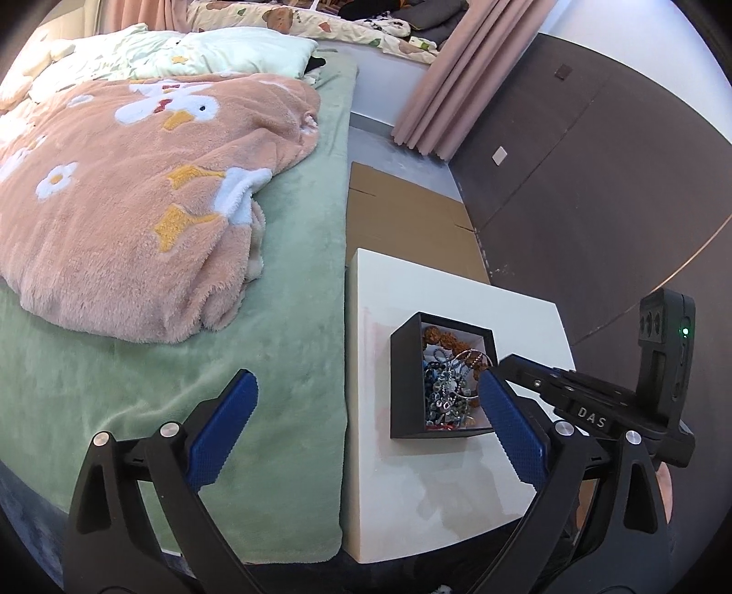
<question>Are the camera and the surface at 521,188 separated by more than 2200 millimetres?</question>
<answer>No.</answer>
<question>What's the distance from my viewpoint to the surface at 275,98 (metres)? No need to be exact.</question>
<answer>The surface at 275,98 sits about 0.38 metres away.</answer>
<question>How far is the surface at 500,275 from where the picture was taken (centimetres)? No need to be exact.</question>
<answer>Around 115 centimetres.</answer>
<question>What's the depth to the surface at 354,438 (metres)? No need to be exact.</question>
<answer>I'd estimate 0.24 metres.</answer>
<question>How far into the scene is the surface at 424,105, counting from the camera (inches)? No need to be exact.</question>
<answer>It's about 51 inches away.</answer>
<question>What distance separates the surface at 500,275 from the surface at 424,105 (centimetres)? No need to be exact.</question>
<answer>I get 101 centimetres.</answer>
